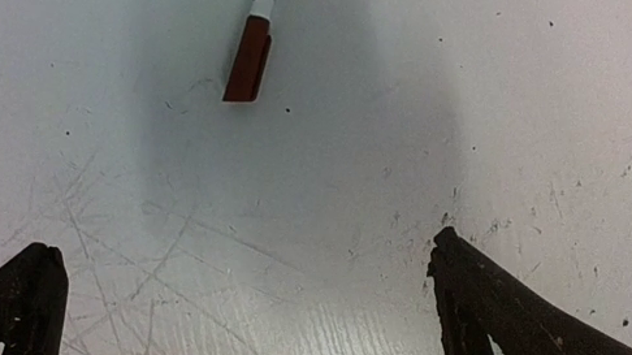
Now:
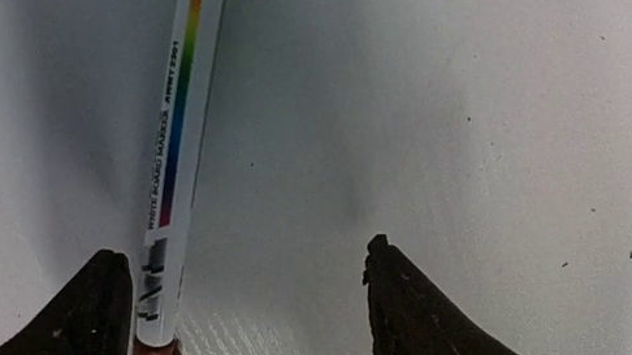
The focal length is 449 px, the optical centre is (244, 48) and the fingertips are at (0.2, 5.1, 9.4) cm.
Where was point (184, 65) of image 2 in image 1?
out of view
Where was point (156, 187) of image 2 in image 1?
out of view
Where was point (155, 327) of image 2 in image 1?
[265, 2]
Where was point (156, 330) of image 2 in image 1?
[265, 1]
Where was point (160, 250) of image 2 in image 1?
out of view
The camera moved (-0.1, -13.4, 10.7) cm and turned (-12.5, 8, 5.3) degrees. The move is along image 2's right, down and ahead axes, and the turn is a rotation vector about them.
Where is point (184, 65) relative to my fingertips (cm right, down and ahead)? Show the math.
Same point in image 1: out of view, so can't triangulate
Estimated depth ≈ 9.9 cm
Right of the camera = (x − centre x) × depth ÷ focal length = (184 − 244) × 9.9 ÷ 449 = -1.3 cm
Down from the camera = (y − centre y) × depth ÷ focal length = (65 − 48) × 9.9 ÷ 449 = 0.4 cm
From the fingertips = (right, down, depth) − fingertips = (-1.3, 0.4, 9.9) − (0.2, 5.1, 9.4) = (-1.5, -4.7, 0.5) cm
Would the fingertips close on that exact spot? no
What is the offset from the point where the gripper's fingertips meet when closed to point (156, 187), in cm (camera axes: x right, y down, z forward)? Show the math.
Same point in image 1: out of view, so can't triangulate
Estimated depth ≈ 10.0 cm
Right of the camera ≈ -2.0 cm
Down from the camera ≈ 3.3 cm
From the fingertips = (right, down, depth) − fingertips = (-2.0, 3.3, 10.0) − (0.2, 5.1, 9.4) = (-2.2, -1.8, 0.6) cm
Would the fingertips close on that exact spot? maybe
